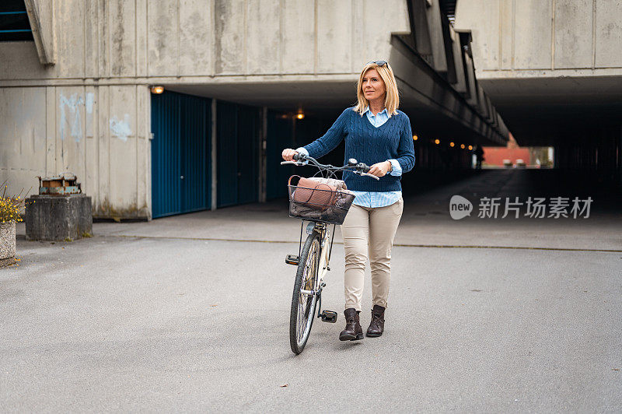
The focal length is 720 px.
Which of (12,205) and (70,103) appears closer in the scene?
(12,205)

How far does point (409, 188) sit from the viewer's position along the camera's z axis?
3158 cm

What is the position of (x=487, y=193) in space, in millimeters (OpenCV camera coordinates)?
(7049, -542, 28734)

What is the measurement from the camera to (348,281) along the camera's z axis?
205 inches

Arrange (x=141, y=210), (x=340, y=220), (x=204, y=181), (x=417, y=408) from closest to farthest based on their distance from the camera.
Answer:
(x=417, y=408)
(x=340, y=220)
(x=141, y=210)
(x=204, y=181)

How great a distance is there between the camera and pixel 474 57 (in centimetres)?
1260

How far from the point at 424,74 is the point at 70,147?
28.6 ft

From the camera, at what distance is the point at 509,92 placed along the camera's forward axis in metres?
15.4

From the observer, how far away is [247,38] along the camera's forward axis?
1399 cm

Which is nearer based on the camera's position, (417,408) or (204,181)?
(417,408)

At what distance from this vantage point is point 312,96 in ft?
56.3

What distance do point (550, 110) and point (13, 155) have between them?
15.0 meters

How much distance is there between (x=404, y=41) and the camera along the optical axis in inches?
603

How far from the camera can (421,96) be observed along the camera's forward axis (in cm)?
1778

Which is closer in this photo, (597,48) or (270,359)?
(270,359)

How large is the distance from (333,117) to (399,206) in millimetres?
20601

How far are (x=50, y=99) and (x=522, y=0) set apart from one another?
941 centimetres

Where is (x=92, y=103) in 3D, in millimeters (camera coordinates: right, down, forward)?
(-4440, -2097, 14680)

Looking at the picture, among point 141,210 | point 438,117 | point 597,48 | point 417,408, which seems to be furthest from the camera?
point 438,117

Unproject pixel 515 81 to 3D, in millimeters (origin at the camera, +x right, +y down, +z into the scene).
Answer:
(3671, -2258, 12969)

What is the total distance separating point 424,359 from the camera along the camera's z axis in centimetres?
488

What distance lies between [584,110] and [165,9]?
12.8m

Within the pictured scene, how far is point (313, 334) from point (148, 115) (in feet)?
33.1
